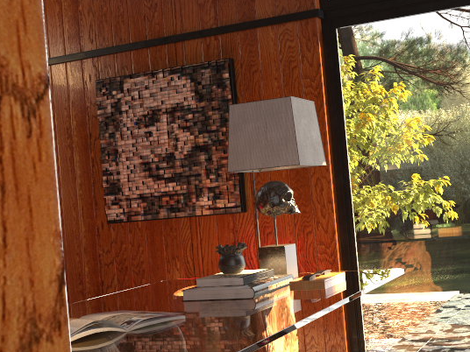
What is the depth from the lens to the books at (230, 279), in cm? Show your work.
Edges: (196, 283), (273, 274)
Real size across the view ≈ 28.9 cm
Apparent size = √((273 − 196)² + (283 − 274)²) = 78 px
Focal length ≈ 780 px
Depth = focal length × real size ÷ apparent size = 780 × 28.9 ÷ 78 = 289.0 cm
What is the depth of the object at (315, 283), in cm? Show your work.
Edges: (289, 286), (345, 277)
Real size across the view ≈ 20.7 cm
Apparent size = √((345 − 289)² + (286 − 277)²) = 57 px
Depth = focal length × real size ÷ apparent size = 780 × 20.7 ÷ 57 = 283.3 cm
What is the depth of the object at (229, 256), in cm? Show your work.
Edges: (231, 244), (231, 274)
Real size across the view ≈ 11.1 cm
Apparent size = 274 − 244 = 30 px
Depth = focal length × real size ÷ apparent size = 780 × 11.1 ÷ 30 = 288.6 cm
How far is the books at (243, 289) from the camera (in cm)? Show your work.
Edges: (182, 297), (288, 284)
Real size across the view ≈ 39.4 cm
Apparent size = √((288 − 182)² + (297 − 284)²) = 107 px
Depth = focal length × real size ÷ apparent size = 780 × 39.4 ÷ 107 = 287.2 cm
